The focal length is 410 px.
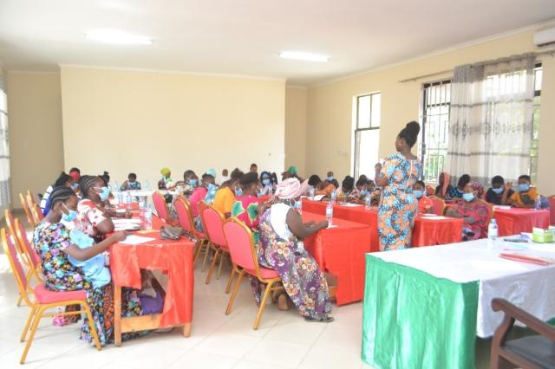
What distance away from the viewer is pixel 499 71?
668cm

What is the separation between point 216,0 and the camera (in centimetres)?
521

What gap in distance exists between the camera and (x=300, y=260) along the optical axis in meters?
3.36

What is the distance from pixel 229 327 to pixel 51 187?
332 centimetres

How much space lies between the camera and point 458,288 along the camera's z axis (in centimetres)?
197

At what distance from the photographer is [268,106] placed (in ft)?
35.6

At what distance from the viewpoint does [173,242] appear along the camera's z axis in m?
2.94

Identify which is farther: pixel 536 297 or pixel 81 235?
pixel 81 235

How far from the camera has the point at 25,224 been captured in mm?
8156

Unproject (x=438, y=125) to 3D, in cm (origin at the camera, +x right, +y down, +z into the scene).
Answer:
(321, -118, 815)

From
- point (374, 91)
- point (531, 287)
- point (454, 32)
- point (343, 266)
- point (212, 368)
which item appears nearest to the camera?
point (531, 287)

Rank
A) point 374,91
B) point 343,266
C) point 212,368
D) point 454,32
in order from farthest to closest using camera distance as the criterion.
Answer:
point 374,91 > point 454,32 > point 343,266 > point 212,368

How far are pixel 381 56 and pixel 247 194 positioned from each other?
18.1 ft

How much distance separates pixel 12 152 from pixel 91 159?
2.45m

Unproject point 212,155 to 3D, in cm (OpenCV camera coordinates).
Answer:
(-165, -74, 1042)

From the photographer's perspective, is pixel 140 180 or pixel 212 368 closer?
pixel 212 368

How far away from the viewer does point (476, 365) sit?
2.51 meters

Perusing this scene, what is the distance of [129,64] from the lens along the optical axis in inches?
360

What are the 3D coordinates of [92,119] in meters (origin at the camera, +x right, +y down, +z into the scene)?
(-4.24, -1.48, 9.36)

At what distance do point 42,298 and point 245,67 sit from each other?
771 cm

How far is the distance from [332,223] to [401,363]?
67.0 inches

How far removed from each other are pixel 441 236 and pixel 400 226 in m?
0.60

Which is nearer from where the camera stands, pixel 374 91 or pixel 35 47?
pixel 35 47
